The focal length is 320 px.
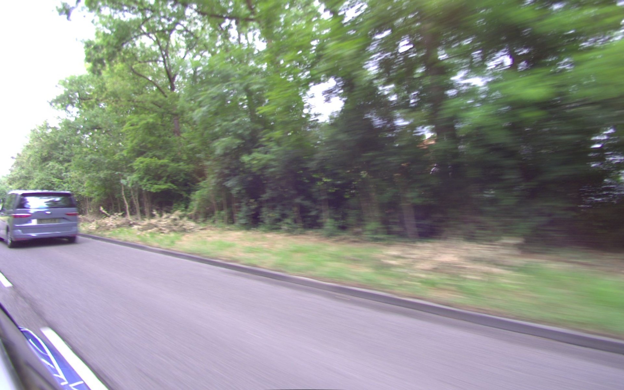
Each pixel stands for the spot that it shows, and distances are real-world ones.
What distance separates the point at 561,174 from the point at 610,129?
1.34m

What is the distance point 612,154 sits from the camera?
18.3 feet

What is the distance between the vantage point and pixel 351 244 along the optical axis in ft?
27.5

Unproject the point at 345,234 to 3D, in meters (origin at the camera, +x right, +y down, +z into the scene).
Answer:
(1.12, 1.16, 9.45)

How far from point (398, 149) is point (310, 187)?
4911 mm

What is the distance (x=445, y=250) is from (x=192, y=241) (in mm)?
7306

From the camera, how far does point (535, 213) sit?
239 inches

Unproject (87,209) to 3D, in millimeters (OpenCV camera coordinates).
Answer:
(-7170, 499, 10574)

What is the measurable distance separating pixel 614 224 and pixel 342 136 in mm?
5327

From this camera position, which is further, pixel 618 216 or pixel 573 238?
pixel 618 216

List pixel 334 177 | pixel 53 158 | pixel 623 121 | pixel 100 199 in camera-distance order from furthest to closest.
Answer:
pixel 53 158, pixel 100 199, pixel 334 177, pixel 623 121

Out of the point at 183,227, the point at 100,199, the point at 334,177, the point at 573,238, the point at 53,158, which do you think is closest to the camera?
the point at 573,238

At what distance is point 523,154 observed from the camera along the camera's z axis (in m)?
7.01

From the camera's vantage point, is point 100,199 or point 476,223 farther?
point 100,199

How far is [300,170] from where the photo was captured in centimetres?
1193

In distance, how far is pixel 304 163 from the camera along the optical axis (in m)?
10.7

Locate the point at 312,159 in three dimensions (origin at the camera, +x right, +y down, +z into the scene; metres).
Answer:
(0.18, -1.17, 11.25)

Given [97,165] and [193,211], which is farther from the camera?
[97,165]

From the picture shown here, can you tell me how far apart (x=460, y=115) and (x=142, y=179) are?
15504mm

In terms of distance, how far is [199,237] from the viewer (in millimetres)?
11059

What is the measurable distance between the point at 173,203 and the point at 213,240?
10830 millimetres

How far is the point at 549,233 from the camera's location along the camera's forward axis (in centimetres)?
614

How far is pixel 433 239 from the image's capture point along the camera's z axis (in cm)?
784
